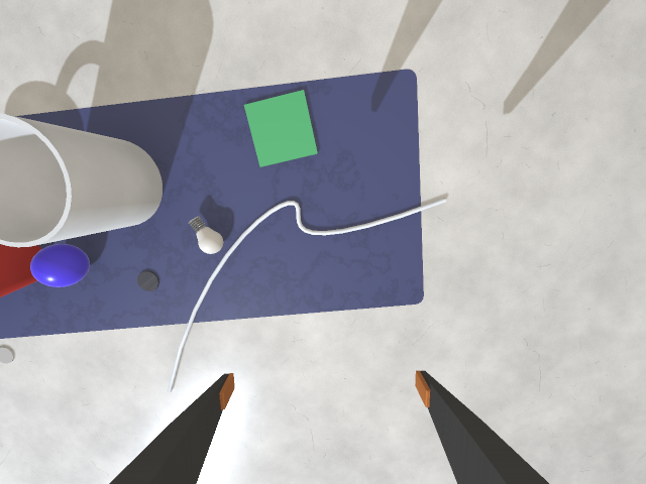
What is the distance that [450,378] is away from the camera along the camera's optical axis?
0.293 metres

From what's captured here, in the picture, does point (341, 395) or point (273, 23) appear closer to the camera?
point (273, 23)

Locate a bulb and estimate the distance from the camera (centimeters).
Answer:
(206, 236), 24.9 centimeters

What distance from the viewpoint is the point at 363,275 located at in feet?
0.893

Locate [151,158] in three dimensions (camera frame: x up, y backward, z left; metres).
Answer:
(0.076, -0.255, 0.157)

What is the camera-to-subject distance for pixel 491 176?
9.88 inches

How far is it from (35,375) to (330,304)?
33.5 cm

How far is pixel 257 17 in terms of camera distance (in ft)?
0.755

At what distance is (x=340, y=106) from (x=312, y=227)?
11.0 cm

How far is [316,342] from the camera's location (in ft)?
0.945

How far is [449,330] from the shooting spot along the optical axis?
0.282m

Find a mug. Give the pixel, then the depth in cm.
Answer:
[92,178], 18.3 cm

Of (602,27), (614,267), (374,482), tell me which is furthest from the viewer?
(374,482)

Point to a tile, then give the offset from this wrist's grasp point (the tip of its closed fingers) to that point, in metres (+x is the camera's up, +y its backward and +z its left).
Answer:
(281,128), offset (0.176, -0.089, 0.038)

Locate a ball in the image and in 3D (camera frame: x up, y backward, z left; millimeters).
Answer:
[60, 265], at (-21, -242, 229)

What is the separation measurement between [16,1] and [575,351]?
1.980ft

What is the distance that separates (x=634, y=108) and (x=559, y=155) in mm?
68

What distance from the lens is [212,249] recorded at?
0.251 metres

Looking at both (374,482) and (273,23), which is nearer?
(273,23)

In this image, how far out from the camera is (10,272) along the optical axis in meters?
0.242

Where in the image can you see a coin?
(147, 280)

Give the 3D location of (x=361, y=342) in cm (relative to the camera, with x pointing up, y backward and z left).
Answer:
(-10.4, -28.7, -4.0)
